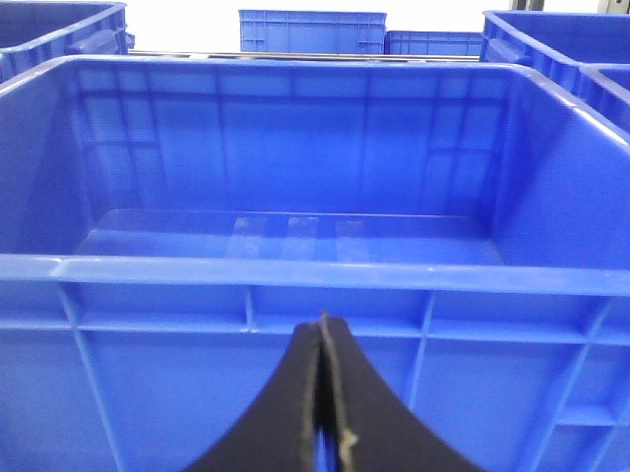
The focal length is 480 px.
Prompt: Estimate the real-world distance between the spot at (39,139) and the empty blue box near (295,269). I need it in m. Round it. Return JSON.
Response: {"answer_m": 0.32}

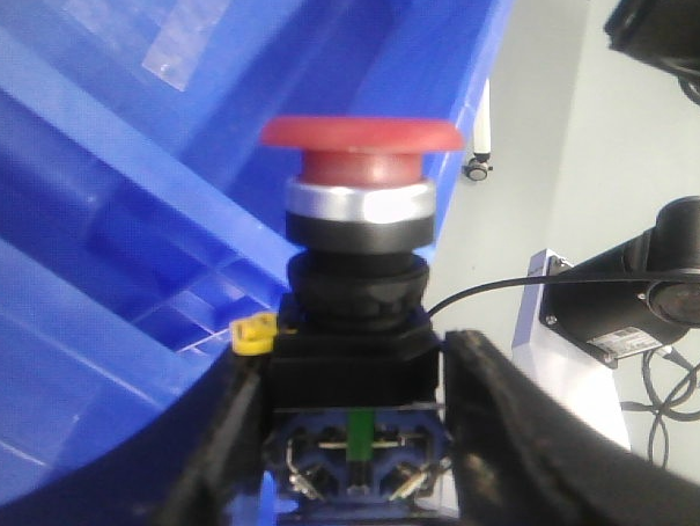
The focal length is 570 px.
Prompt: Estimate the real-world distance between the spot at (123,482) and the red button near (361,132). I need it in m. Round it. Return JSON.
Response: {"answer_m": 0.06}

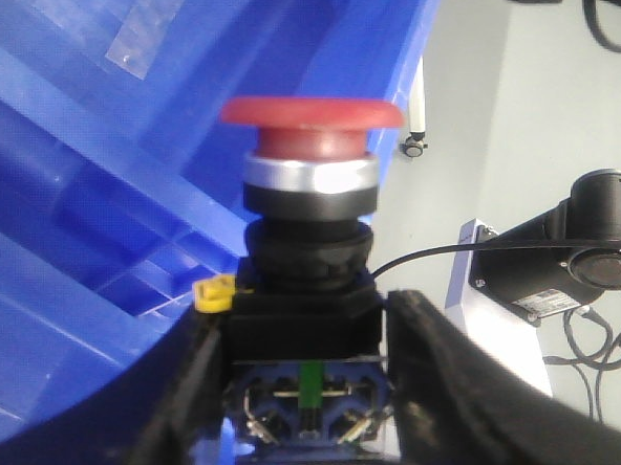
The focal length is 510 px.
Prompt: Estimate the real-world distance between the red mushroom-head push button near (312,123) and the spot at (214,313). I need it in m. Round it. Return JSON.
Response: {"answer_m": 0.05}

